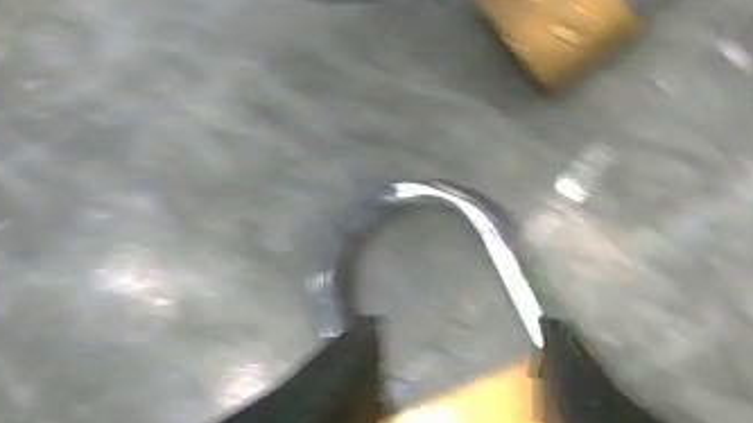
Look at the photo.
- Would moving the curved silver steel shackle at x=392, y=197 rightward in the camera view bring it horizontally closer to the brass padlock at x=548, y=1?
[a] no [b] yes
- b
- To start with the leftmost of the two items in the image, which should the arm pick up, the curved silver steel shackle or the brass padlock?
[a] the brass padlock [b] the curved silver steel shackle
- b
